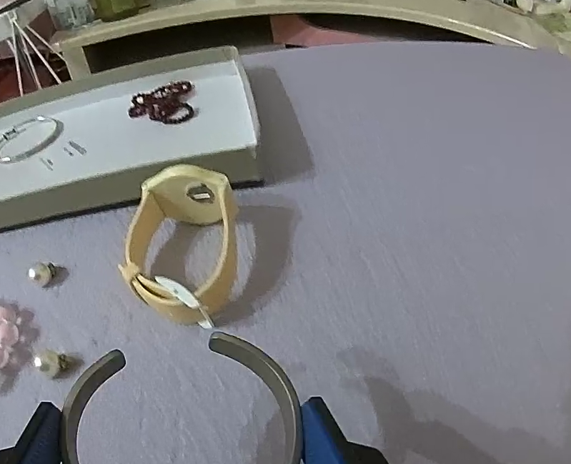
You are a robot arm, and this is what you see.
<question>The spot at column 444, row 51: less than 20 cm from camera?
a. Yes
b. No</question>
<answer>b. No</answer>
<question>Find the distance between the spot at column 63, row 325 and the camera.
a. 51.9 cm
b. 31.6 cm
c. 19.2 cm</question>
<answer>c. 19.2 cm</answer>
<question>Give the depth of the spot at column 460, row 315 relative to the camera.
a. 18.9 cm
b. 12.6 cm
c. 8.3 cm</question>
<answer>a. 18.9 cm</answer>
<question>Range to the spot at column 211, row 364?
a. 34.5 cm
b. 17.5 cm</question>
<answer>b. 17.5 cm</answer>
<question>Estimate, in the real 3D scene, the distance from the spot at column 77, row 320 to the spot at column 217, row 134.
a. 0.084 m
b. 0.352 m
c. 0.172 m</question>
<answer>c. 0.172 m</answer>
